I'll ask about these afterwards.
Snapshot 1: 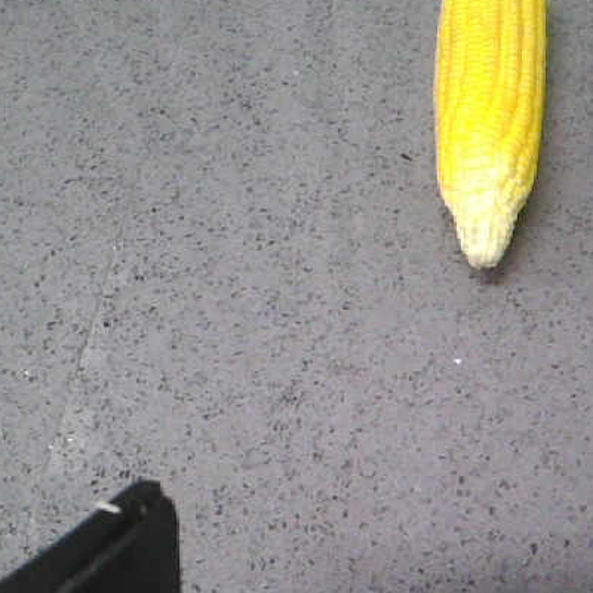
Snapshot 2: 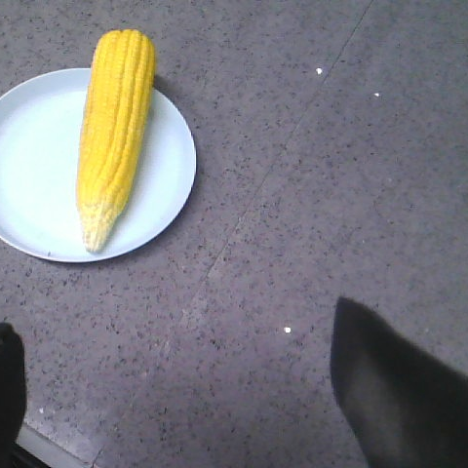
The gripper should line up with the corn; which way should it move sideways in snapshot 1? Right
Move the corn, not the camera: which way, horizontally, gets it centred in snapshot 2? Right
